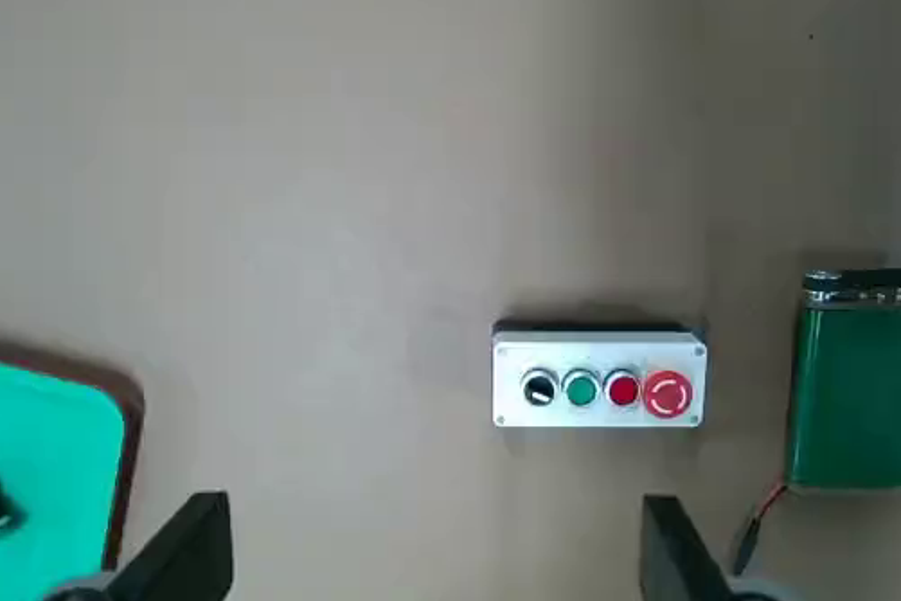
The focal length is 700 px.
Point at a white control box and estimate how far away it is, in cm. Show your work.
Position in the image: (560, 378)
Endpoints: (493, 378), (704, 378)
Span in the image = 704 - 493 = 211 px
Actual span ≈ 16.8 cm
Distance from the camera = focal length · actual span / span in the image = 700 · 16.8 / 211 = 55.7 cm
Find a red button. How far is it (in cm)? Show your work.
Position in the image: (668, 394)
Endpoints: (644, 394), (693, 394)
Span in the image = 693 - 644 = 49 px
Actual span ≈ 3.8 cm
Distance from the camera = focal length · actual span / span in the image = 700 · 3.8 / 49 = 54.3 cm
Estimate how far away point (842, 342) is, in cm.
55.6
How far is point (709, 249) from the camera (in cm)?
60.5
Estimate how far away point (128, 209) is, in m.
0.604
